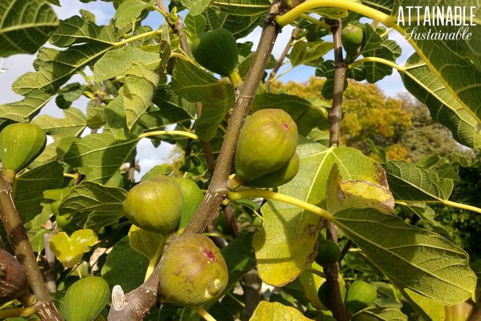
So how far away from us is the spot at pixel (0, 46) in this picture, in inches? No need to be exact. Close to 12 in.
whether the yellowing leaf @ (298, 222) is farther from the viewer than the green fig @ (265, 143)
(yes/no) Yes
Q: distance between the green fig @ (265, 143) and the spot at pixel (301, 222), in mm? Roughly 146 mm in a straight line.
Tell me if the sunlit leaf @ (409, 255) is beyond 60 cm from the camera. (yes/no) No
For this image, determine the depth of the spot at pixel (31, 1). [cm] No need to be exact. I'd estimate 30 cm.
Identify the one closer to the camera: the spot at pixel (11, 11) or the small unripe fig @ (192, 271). The spot at pixel (11, 11) is nearer the lens.
